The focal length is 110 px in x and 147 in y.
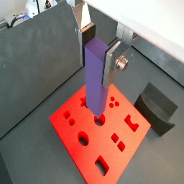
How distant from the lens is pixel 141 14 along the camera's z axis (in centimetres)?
6.5

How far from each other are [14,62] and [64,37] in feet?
0.63

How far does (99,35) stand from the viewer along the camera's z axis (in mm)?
536

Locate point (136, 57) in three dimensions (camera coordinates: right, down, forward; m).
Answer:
(0.230, -0.133, 0.556)

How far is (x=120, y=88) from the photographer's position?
1.540ft

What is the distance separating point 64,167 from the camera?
1.108 feet

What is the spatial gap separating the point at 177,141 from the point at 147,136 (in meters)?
0.10

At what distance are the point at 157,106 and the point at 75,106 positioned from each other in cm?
31.7

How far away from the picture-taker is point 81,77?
1.602 ft

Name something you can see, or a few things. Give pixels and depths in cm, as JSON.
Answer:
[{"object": "big red block", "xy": [100, 131], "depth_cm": 33.9}, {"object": "dark grey curved holder", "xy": [158, 106], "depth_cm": 43.6}, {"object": "slim purple bar", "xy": [96, 79], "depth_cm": 15.8}]

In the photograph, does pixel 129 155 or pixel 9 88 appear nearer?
pixel 129 155

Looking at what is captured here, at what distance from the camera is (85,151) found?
0.31m

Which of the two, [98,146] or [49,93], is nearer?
[98,146]

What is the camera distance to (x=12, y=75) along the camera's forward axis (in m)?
0.36

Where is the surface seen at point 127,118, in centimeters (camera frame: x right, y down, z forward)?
(12.7, 6.4, 37.8)

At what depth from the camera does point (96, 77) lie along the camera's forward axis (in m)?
0.15

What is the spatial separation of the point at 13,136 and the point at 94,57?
37.5 cm
